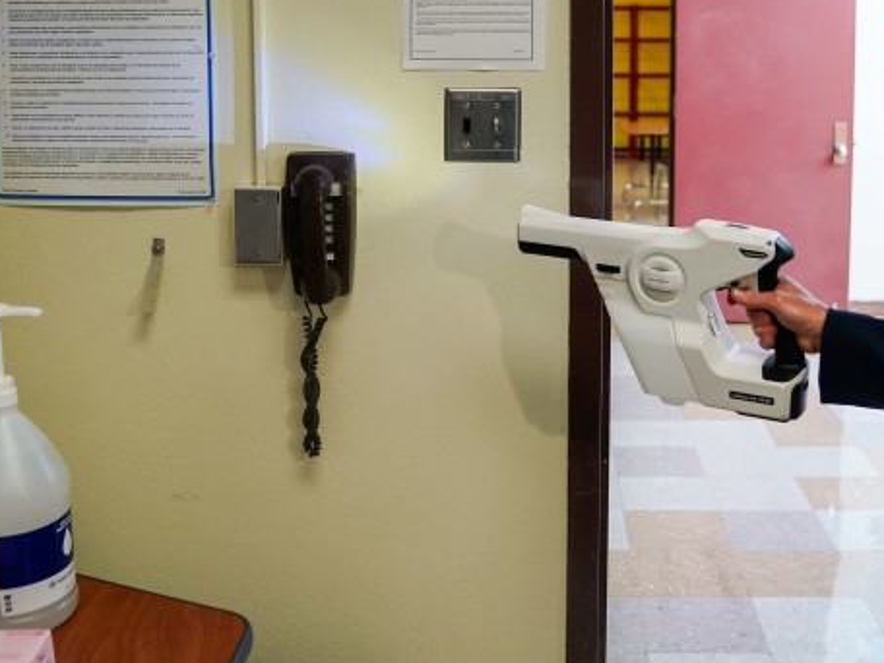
[INFO] the white spray gun longest dimension: 0.39 meters.
[INFO] the white spray gun located at column 683, row 305 ↔ the coiled phone cord located at column 311, row 378 distance: 0.53 meters.
[INFO] the coiled phone cord measured width: 0.02 meters.
[INFO] depth of the coiled phone cord: 1.63 meters.
[INFO] distance from camera to the white spray gun: 1.40 meters.
